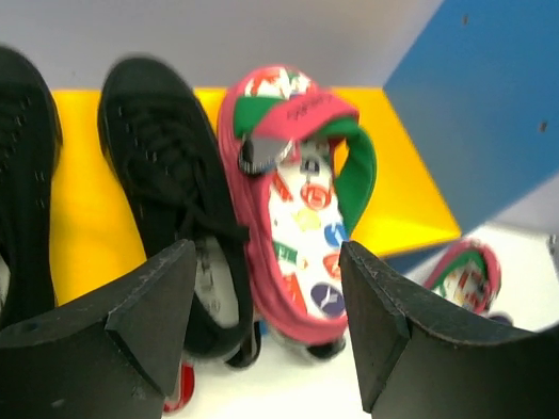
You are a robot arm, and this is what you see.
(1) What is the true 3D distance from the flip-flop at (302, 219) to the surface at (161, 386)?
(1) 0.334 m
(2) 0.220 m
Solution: 2
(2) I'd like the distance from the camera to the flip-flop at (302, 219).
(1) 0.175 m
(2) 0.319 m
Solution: 2
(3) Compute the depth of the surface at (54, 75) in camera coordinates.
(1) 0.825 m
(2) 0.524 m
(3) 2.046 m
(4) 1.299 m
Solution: 2
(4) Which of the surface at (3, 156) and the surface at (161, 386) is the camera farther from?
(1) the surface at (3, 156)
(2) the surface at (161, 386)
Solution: 1
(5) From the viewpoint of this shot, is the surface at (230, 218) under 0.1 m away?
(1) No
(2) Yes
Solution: 1
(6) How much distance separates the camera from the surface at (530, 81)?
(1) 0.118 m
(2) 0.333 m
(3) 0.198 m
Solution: 2
